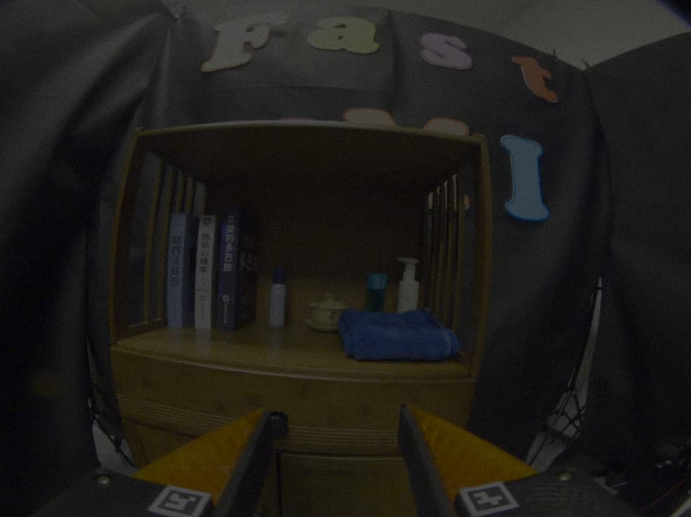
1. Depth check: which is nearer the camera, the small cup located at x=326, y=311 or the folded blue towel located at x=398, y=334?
folded blue towel
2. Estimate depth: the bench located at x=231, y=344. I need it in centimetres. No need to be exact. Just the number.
50
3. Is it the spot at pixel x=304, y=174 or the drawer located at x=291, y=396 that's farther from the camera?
spot at pixel x=304, y=174
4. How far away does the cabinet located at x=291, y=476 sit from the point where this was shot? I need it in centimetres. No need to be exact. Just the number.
38
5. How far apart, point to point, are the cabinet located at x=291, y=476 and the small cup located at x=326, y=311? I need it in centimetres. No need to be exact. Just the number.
37
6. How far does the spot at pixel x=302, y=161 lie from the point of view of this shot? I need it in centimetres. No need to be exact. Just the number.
60
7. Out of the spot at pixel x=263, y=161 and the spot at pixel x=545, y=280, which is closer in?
spot at pixel x=263, y=161
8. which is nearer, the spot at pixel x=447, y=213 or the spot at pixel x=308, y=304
spot at pixel x=447, y=213
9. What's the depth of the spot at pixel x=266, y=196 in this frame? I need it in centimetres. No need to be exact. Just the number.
77
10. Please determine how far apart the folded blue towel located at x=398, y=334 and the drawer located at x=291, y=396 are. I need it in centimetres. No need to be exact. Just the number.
18
